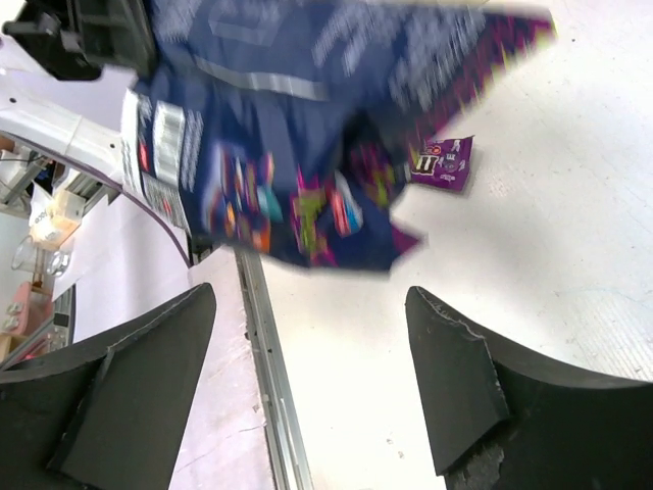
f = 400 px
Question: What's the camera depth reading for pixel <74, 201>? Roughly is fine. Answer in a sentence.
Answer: I'd estimate 104cm.

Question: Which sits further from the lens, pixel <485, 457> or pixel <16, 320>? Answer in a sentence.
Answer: Pixel <16, 320> is deeper.

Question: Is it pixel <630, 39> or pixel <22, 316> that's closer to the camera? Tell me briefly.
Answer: Pixel <630, 39>.

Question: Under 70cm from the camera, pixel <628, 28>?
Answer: yep

